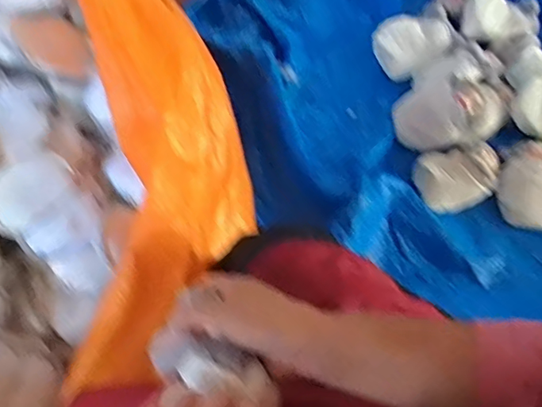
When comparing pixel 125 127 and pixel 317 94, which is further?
pixel 317 94

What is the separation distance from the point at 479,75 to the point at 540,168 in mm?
222

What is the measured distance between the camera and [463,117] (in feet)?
3.391

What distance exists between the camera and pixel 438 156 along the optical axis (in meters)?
1.044

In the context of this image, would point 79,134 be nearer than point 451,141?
Yes

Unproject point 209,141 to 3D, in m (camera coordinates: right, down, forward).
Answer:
(-0.101, -0.103, 0.854)

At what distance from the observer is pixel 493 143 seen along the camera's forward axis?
1.066 metres

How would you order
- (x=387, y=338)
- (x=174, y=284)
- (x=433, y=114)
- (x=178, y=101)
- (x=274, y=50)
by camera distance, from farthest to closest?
1. (x=274, y=50)
2. (x=433, y=114)
3. (x=178, y=101)
4. (x=174, y=284)
5. (x=387, y=338)

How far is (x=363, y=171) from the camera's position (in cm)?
98.6

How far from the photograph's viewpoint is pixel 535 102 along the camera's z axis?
1082mm

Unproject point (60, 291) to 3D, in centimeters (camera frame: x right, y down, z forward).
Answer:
(-32.3, 13.5, 78.4)

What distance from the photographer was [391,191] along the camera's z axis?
3.333 ft

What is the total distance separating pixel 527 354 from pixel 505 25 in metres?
1.009

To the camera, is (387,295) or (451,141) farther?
(451,141)

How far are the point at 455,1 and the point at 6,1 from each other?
36.35 inches

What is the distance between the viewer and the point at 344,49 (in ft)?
3.916

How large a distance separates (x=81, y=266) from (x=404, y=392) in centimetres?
53.4

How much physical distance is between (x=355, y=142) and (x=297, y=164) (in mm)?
144

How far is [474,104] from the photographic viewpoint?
40.75 inches

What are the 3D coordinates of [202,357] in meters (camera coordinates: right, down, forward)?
(-0.053, 0.119, 0.399)

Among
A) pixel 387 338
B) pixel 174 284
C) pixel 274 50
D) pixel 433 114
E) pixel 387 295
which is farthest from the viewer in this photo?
pixel 274 50

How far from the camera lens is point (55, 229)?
746 mm

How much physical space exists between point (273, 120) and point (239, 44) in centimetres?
19.2
